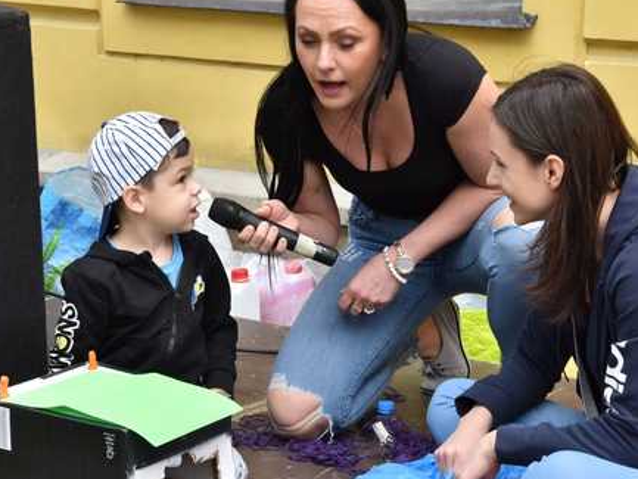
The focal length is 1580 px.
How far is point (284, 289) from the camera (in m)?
4.621
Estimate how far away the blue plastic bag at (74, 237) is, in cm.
498.8
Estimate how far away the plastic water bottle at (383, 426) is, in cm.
368.9
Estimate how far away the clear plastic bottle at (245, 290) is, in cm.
462.5
